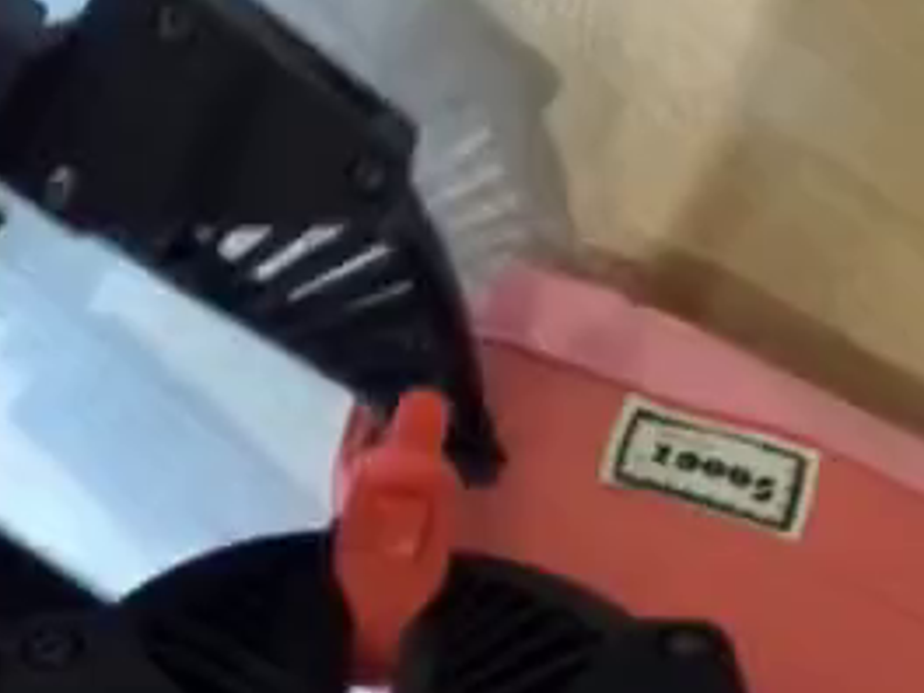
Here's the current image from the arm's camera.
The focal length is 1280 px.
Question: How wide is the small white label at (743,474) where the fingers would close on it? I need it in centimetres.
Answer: 1.6 cm

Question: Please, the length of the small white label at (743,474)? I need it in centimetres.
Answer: 3.7 cm

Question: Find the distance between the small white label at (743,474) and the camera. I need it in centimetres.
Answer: 23.3 cm

